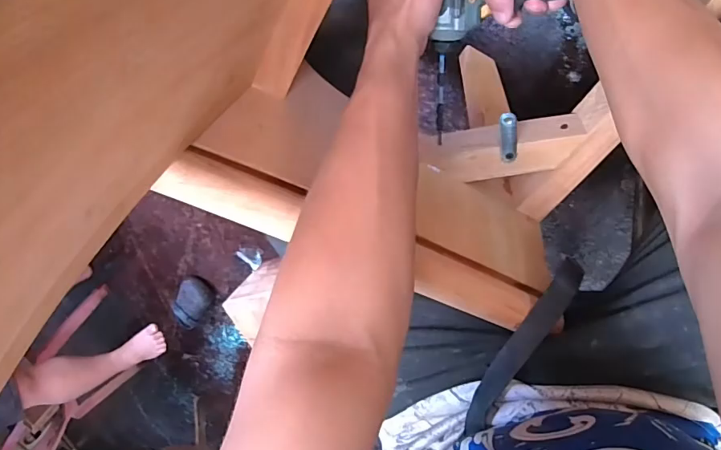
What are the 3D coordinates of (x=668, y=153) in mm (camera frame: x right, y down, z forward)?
(136, -37, 188)

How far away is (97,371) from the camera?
1602mm

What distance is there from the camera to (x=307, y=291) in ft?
0.862

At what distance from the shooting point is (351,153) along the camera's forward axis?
0.302 metres

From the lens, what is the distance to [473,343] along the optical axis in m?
0.425

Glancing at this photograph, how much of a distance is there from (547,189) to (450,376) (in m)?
0.211

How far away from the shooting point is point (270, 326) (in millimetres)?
259

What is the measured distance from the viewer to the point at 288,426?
0.214 metres

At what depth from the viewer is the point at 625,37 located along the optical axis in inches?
7.97

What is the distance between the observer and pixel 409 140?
1.072ft

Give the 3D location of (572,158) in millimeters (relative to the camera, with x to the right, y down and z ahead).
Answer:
(202, -69, 442)

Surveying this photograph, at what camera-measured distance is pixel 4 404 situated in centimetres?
114.9

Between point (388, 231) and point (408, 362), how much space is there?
0.218 metres

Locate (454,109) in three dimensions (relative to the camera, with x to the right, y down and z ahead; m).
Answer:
(0.176, -0.222, 0.911)

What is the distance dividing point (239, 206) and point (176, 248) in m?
1.284
